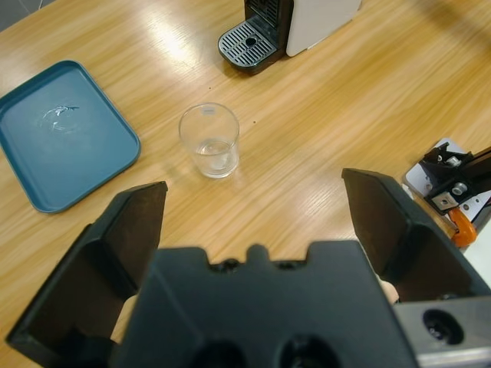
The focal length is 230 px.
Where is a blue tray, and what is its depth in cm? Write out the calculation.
Position in the image: (67, 141)
Opposite edges: (12, 167), (110, 102)
Apparent span = √((110 − 12)² + (167 − 102)²) = 118 px
Real span ≈ 17.3 cm
Distance from the camera = focal length × real span ÷ apparent span = 230 × 17.3 ÷ 118 = 33.7 cm
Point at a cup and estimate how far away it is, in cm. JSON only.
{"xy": [209, 126], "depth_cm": 32.6}
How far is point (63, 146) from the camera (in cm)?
34.7
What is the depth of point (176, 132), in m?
0.361
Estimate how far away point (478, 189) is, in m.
0.291
